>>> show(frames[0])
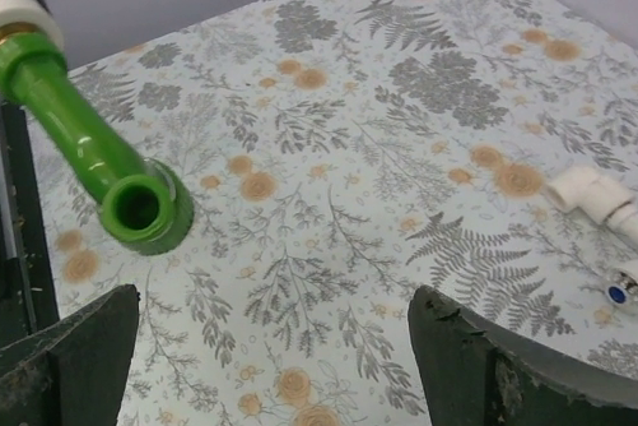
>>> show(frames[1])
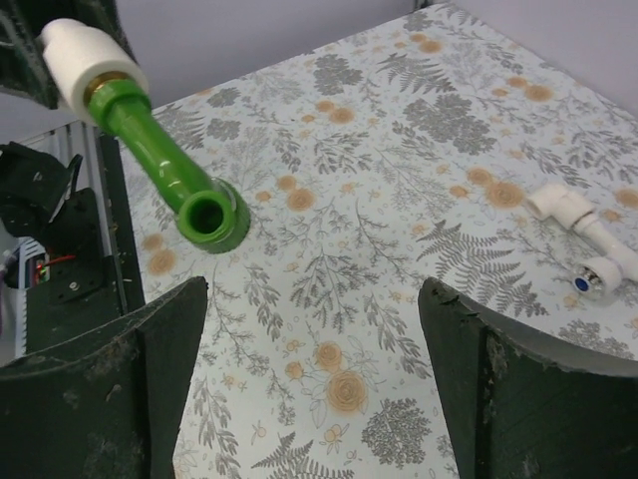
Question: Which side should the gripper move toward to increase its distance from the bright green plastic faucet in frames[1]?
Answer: right

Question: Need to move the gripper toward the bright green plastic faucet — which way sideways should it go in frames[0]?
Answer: left

